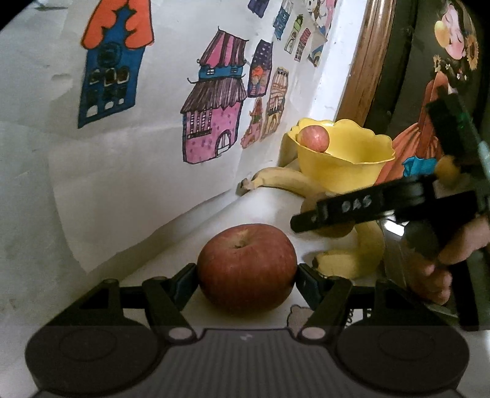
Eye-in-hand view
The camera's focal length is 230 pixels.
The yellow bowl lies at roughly 0.466 m from the camera.
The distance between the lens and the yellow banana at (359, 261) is 0.212 m.
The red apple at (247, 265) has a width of 0.063 m.
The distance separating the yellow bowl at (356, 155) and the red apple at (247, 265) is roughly 0.451 m.
